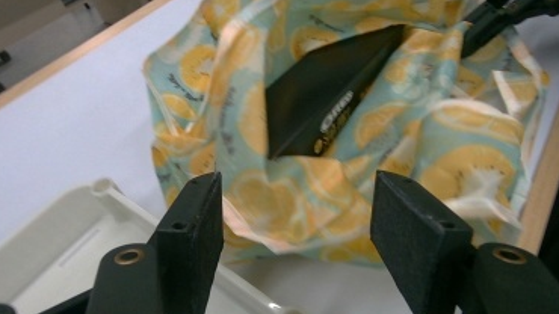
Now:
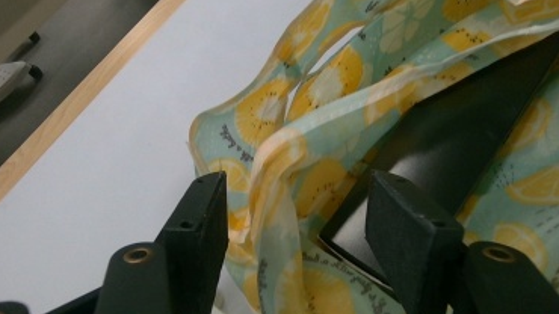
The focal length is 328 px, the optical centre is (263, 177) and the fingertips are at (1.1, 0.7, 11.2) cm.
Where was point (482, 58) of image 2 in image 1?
[345, 31]
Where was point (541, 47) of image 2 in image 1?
[381, 34]
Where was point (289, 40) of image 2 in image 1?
[211, 6]
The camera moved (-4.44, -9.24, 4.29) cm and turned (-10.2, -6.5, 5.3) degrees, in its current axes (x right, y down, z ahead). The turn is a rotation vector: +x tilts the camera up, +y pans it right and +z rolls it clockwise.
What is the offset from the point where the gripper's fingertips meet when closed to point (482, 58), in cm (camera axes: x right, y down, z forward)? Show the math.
In image 1: (345, 31)
Lens distortion: small
Corrected for the turn = (345, 31) rotated by (10.2, 6.5, -5.3) degrees = (378, -63)
Disparity in y = -63 − 58 = -121 px
Pixels from centre = -63 − 177 = -240 px
Depth = (focal length × move down − pixels from centre × move ahead) / disparity = (328 × (-9.24) − (-240) × 4.29) / (-121) = (-3030.72 − (-1029.6)) / (-121) = -2001.12 / (-121) = 16.5 cm
Right of the camera ≈ 11.2 cm
Down from the camera ≈ -6.1 cm
From the fingertips = (right, down, depth) − fingertips = (11.2, -6.1, 16.5) − (1.1, 0.7, 11.2) = (10.1, -6.8, 5.3) cm
Would the fingertips close on that exact spot? no
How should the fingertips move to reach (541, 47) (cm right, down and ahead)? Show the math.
In image 1: (381, 34)
Lens distortion: small
Corrected for the turn = (381, 34) rotated by (10.2, 6.5, -5.3) degrees = (422, -67)
Disparity in x = 422 − 541 = -119 px
Pixels from centre = 422 − 263 = 159 px
Depth = (focal length × move right − pixels from centre × move ahead) / disparity = (328 × (-4.44) − 159 × 4.29) / (-119) = (-1456.32 − 682.11) / (-119) = -2138.43 / (-119) = 18.0 cm
Right of the camera ≈ 15.4 cm
Down from the camera ≈ -7.2 cm
From the fingertips = (right, down, depth) − fingertips = (15.4, -7.2, 18.0) − (1.1, 0.7, 11.2) = (14.3, -7.9, 6.8) cm
Would the fingertips close on that exact spot? no
